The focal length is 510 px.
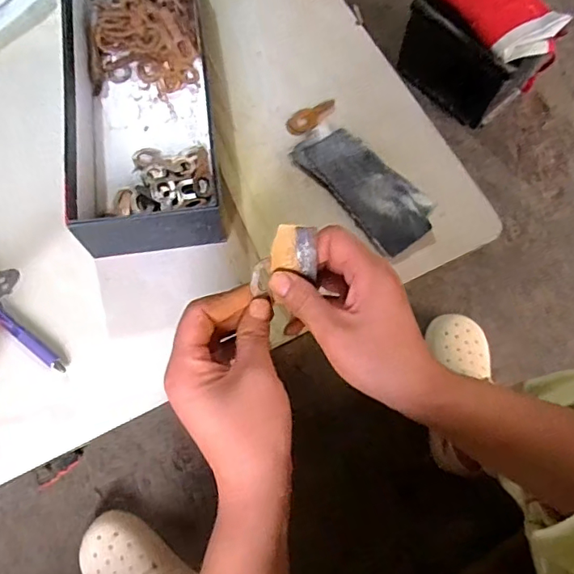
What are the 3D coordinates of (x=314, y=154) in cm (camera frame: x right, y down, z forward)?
(2.7, -12.7, 48.5)

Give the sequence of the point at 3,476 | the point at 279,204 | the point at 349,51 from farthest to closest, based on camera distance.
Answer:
the point at 349,51 > the point at 279,204 > the point at 3,476

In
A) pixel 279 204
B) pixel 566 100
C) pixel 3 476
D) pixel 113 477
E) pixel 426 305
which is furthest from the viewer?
pixel 566 100

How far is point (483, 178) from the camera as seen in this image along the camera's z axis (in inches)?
38.33

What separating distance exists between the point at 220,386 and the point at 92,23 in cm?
41.8

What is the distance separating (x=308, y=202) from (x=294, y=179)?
0.03m

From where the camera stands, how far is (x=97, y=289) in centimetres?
44.2

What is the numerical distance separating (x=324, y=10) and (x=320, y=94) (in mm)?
116

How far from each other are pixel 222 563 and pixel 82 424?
0.641 ft

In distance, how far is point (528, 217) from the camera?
95.8 cm

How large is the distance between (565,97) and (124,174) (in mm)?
1003

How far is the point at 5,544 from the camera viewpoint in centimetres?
76.0

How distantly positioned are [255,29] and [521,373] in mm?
684

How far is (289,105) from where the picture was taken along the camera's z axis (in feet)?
1.68

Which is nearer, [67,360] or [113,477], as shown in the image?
[67,360]

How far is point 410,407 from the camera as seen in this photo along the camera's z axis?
0.30 m

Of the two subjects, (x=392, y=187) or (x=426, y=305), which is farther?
(x=426, y=305)

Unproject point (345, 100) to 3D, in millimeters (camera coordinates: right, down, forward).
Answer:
(59, -188, 510)

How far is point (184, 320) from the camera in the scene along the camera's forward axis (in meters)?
0.31

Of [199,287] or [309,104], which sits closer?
[199,287]

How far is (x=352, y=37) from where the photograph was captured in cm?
54.5

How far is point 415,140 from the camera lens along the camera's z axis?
50.0cm

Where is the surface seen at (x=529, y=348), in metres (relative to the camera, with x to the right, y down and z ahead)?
(0.416, 0.105, 0.872)
